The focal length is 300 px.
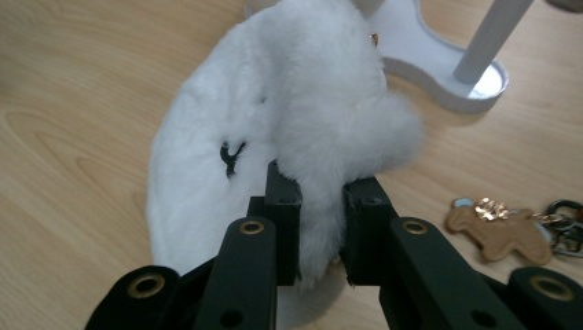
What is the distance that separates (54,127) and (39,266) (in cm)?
11.4

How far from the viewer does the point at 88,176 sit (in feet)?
0.697

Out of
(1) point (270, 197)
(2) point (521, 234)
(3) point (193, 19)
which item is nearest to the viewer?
(1) point (270, 197)

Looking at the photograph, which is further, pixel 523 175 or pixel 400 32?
pixel 400 32

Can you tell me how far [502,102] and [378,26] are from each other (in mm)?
121

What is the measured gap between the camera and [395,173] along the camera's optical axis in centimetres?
20.8

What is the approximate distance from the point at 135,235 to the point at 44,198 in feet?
0.250

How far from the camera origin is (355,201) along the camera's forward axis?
82 millimetres

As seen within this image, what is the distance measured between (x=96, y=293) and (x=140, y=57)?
0.680 feet

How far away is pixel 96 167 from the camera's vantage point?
0.710 ft

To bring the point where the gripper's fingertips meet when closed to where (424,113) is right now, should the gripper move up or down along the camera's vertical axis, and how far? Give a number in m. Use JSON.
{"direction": "up", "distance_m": 0.047}

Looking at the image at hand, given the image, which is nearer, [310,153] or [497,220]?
[310,153]

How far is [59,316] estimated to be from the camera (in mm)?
166

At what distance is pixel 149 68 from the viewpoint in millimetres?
270

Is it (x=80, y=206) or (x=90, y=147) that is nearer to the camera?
(x=80, y=206)

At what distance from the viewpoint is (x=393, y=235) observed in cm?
7.0

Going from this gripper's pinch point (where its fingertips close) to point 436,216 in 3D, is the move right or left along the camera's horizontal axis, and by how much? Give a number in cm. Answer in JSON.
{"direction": "right", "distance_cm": 8.4}

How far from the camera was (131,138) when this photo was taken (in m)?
0.229

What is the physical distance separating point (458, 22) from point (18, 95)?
16.12 inches

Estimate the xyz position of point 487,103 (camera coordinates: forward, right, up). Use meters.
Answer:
(0.228, 0.151, 0.047)

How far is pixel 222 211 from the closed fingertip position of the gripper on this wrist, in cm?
4.6

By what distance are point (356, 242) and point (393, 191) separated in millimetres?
131

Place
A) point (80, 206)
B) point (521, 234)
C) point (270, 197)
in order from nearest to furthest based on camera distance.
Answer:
1. point (270, 197)
2. point (521, 234)
3. point (80, 206)

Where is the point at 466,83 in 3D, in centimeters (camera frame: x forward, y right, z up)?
(23.0, 13.6, 6.3)

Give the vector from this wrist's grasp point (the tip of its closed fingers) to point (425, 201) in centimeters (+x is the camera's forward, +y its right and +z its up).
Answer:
(8.3, 8.0, -1.8)

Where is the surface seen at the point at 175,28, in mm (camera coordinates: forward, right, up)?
(300, -117, 138)

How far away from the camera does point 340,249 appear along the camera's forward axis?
0.092m
